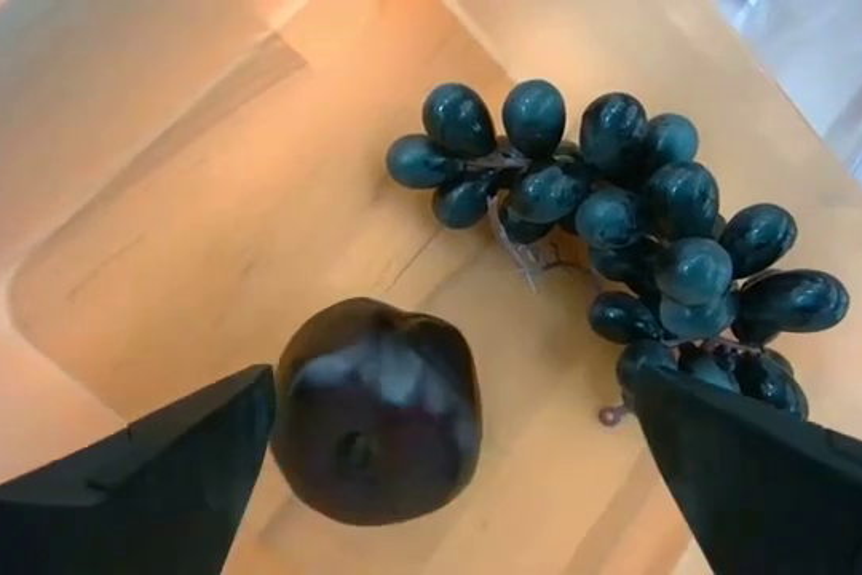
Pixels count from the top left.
Which way to the dark plum from the tool tip, left or right?
left

If I want the jaws centered on the dark plum vertically in the wrist view, how far up or down do I go in cm? A rough figure will do.
down 1 cm

